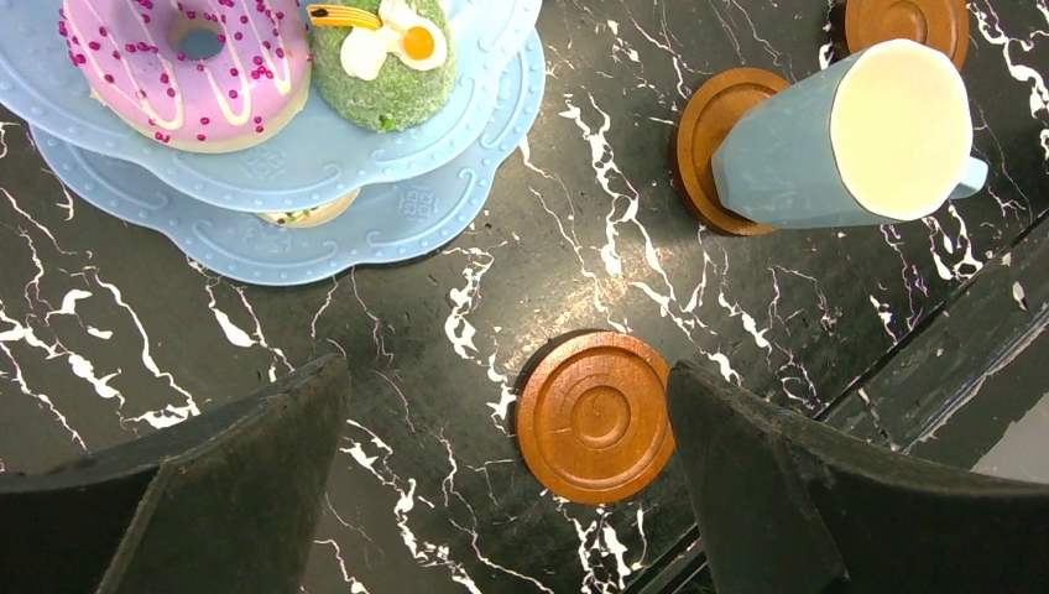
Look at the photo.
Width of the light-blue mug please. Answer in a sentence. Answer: The width across the light-blue mug works out to 3.1 inches.
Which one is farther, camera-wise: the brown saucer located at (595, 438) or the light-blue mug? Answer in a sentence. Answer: Comparing the light-blue mug and the brown saucer located at (595, 438), the more distant object is the brown saucer.
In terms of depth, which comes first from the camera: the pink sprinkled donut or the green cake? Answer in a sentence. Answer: Between the pink sprinkled donut and the green cake, the one more in the foreground is the pink sprinkled donut.
